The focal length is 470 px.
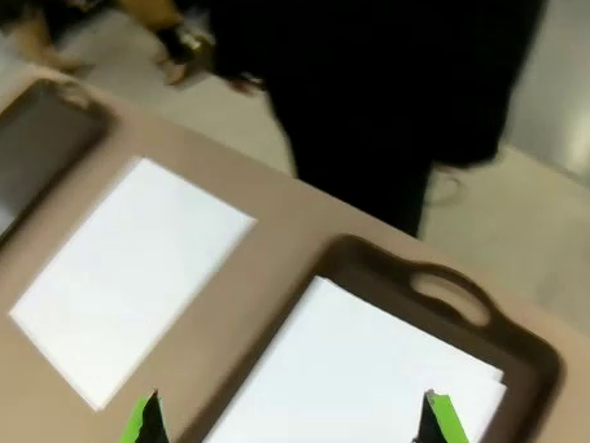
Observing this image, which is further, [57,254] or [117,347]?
[57,254]

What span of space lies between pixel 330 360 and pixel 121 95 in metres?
2.139

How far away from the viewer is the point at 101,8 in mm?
2794

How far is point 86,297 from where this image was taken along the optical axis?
1.805ft

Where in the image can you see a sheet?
(127, 279)

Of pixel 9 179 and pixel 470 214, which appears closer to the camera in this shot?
pixel 9 179

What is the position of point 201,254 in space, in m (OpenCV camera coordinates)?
(-0.112, 0.039, 0.557)

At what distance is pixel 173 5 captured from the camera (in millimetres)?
1964

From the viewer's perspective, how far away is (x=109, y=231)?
1.970 ft

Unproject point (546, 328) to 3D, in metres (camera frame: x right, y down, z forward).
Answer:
(0.267, 0.108, 0.439)

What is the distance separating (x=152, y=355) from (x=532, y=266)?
1340 millimetres

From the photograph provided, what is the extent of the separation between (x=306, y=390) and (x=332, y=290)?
0.112 metres

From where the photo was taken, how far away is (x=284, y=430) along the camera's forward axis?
427mm

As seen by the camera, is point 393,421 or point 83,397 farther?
point 83,397

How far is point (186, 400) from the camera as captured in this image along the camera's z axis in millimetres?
462

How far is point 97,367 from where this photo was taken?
49.6cm

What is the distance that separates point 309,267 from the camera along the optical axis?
496 millimetres

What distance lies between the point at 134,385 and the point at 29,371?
0.159 metres
